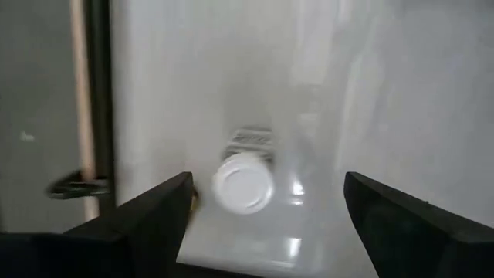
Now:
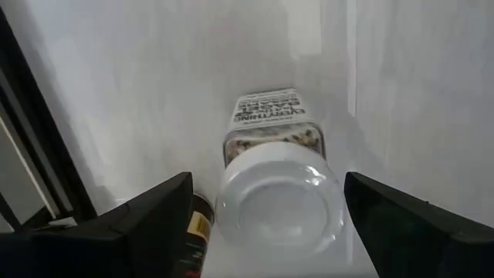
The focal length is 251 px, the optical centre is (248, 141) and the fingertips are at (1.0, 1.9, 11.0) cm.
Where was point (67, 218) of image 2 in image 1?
[101, 180]
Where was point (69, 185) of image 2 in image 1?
[110, 158]
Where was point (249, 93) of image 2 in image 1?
[244, 127]
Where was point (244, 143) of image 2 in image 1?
[234, 152]
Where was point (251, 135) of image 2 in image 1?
[239, 149]
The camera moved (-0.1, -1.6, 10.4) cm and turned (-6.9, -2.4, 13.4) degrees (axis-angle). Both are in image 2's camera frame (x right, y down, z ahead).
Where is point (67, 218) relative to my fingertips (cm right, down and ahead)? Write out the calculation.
Same point in image 1: (101, 180)
Lens distortion: small
Without the rotation = (101, 180) rotated by (6.9, 2.4, -13.4) degrees = (126, 180)
Shift in x = 126 - 67 = 59 px
Pixels from centre = 126 - 248 = -122 px
Depth = (focal length × move right - pixels from centre × move ahead) / shift = (251 × (-0.1) - (-122) × 10.4) / 59 = (-25.1 - (-1268.8)) / 59 = 1243.7 / 59 = 21.1 cm
Right of the camera ≈ -15.5 cm
Down from the camera ≈ 6.6 cm
From the fingertips = (right, down, depth) - fingertips = (-15.5, 6.6, 21.1) - (1.0, 1.9, 11.0) = (-16.5, 4.7, 10.1) cm
Would the fingertips close on that exact spot? no
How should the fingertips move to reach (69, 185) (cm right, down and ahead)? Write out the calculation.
Same point in image 1: (110, 158)
Lens distortion: small
Without the rotation = (110, 158) rotated by (6.9, 2.4, -13.4) degrees = (128, 157)
Shift in x = 128 - 69 = 59 px
Pixels from centre = 128 - 248 = -120 px
Depth = (focal length × move right - pixels from centre × move ahead) / shift = (251 × (-0.1) - (-120) × 10.4) / 59 = (-25.1 - (-1248)) / 59 = 1222.9 / 59 = 20.7 cm
Right of the camera ≈ -15.0 cm
Down from the camera ≈ 3.7 cm
From the fingertips = (right, down, depth) - fingertips = (-15.0, 3.7, 20.7) - (1.0, 1.9, 11.0) = (-16.0, 1.8, 9.7) cm
Would the fingertips close on that exact spot? no
